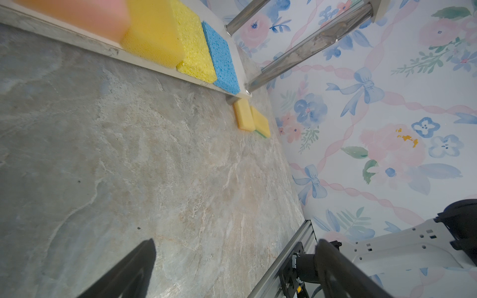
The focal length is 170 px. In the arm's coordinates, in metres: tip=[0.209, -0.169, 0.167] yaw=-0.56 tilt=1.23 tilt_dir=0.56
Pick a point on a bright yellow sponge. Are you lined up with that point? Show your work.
Bright yellow sponge: at (151, 40)
Spot straight below the gripper: (117, 256)
Gap right in the image ≈ -0.063 m, after correcting for the viewing angle (in raw pixels, the point is right of the landing spot)
Gap up in the image ≈ 0.193 m
Image right, in the arm's axes = (cos(yaw), sin(yaw)) = (cos(-0.56), sin(-0.56)) = (0.847, -0.531)
Image up, in the arm's axes = (-sin(yaw), cos(yaw)) = (0.531, 0.847)
Move = gap right × image right + gap up × image up = -0.063 × (0.847, -0.531) + 0.193 × (0.531, 0.847) = (0.049, 0.197) m
Goal = tip + move = (0.209, -0.169) + (0.049, 0.197) = (0.258, 0.028) m
Distance to move = √(0.049² + 0.197²) = 0.203 m
Lined up (within 0.02 m)? 0.203 ≥ 0.02, so no
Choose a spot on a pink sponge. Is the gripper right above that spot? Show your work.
Pink sponge: at (101, 17)
Spot straight below the gripper: (117, 256)
Gap right in the image ≈ -0.103 m
Gap up in the image ≈ 0.172 m
Image right, in the arm's axes = (cos(yaw), sin(yaw)) = (cos(-0.56), sin(-0.56)) = (0.847, -0.531)
Image up, in the arm's axes = (-sin(yaw), cos(yaw)) = (0.531, 0.847)
Move = gap right × image right + gap up × image up = -0.103 × (0.847, -0.531) + 0.172 × (0.531, 0.847) = (0.004, 0.200) m
Goal = tip + move = (0.209, -0.169) + (0.004, 0.200) = (0.213, 0.031) m
Distance to move = √(0.004² + 0.200²) = 0.200 m
Lined up (within 0.02 m)? 0.200 ≥ 0.02, so no
